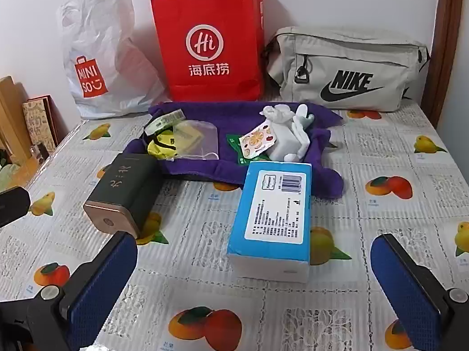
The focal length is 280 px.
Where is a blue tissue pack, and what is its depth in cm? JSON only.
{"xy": [269, 245], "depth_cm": 28.5}
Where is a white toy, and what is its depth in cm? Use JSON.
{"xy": [287, 124], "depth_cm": 48.0}
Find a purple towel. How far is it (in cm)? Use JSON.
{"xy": [237, 118], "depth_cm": 58.9}
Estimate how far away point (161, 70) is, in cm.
67.6
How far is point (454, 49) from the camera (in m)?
0.561
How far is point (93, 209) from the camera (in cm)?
33.9
